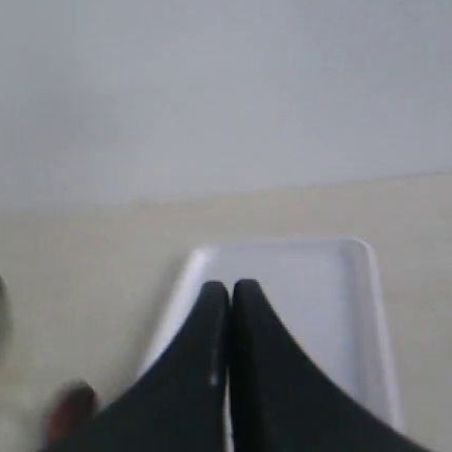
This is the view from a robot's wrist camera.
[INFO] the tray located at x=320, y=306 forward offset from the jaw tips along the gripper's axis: 298 mm.
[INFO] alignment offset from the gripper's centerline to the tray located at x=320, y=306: Right 83 mm, down 201 mm.
